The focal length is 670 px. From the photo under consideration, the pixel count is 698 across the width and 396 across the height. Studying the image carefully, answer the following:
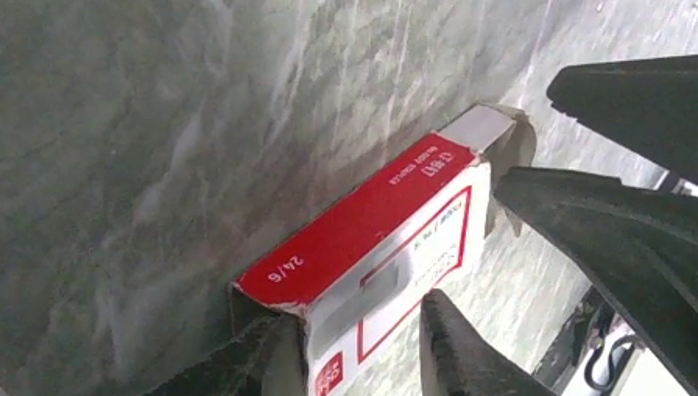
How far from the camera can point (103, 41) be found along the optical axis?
0.286 feet

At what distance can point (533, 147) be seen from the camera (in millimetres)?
187

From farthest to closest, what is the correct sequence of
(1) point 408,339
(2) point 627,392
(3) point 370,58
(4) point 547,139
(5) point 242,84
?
1. (2) point 627,392
2. (4) point 547,139
3. (1) point 408,339
4. (3) point 370,58
5. (5) point 242,84

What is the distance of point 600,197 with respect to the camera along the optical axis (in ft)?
0.49

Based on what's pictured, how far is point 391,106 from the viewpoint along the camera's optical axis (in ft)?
0.49

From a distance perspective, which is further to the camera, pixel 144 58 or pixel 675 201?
pixel 675 201

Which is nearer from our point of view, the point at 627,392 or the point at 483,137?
the point at 483,137

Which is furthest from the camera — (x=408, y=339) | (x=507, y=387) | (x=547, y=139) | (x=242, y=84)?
(x=547, y=139)

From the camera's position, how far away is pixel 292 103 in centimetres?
12.2

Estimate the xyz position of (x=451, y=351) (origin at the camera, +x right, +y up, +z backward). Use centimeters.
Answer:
(1.5, -2.3, -9.9)

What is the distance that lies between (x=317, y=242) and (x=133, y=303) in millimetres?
38

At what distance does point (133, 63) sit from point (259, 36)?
0.02 meters

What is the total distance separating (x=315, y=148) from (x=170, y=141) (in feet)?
0.12

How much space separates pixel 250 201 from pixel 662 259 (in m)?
0.10

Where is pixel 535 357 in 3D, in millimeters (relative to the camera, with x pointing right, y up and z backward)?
(112, -96, -396)

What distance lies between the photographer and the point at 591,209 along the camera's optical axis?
15.3 cm

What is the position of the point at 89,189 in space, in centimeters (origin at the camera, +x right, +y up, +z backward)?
(-3.5, 0.1, -9.4)

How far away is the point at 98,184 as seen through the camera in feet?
0.31

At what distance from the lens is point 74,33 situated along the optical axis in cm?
8.3

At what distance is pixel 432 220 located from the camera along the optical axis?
151 millimetres

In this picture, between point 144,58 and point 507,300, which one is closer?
point 144,58

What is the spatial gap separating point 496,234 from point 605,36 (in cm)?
8.7
